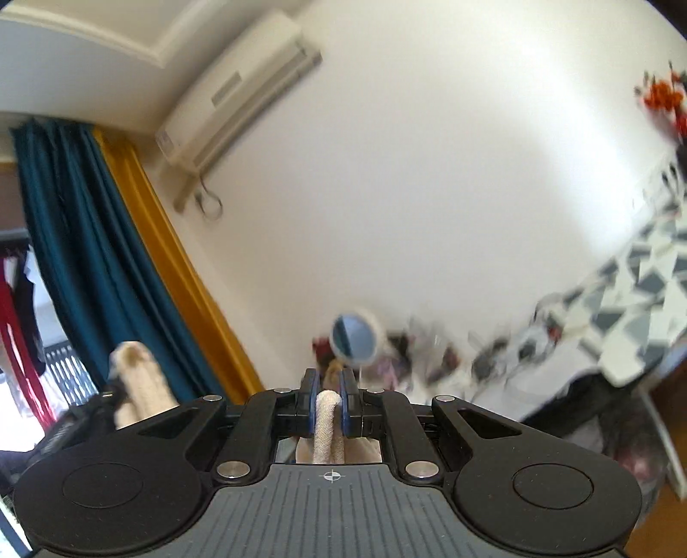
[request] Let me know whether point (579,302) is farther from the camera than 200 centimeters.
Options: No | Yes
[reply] No
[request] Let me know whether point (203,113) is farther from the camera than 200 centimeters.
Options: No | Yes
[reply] No
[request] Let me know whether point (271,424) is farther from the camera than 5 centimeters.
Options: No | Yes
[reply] Yes
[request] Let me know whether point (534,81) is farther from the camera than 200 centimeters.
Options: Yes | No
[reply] No
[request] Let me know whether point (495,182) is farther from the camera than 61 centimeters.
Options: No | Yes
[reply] Yes
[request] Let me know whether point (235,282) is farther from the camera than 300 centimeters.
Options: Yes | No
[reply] No
